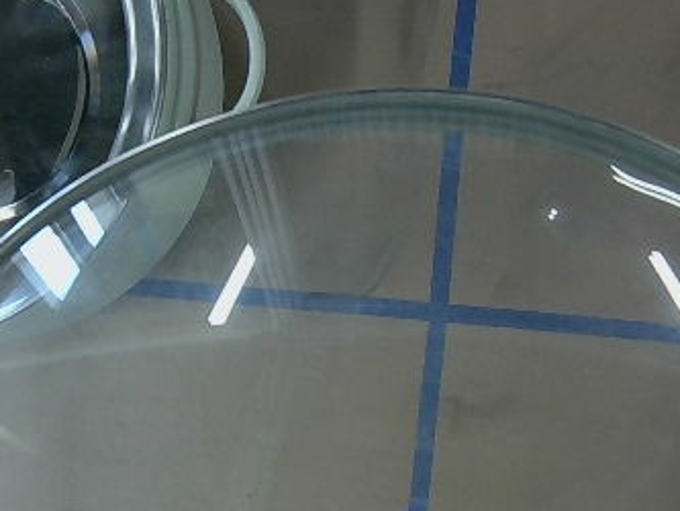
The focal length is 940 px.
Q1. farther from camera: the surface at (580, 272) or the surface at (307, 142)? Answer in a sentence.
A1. The surface at (580, 272) is further away.

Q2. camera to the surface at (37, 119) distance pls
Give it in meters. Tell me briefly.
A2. Roughly 0.467 m.

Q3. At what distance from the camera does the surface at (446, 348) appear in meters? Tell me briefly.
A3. Close to 0.490 m.

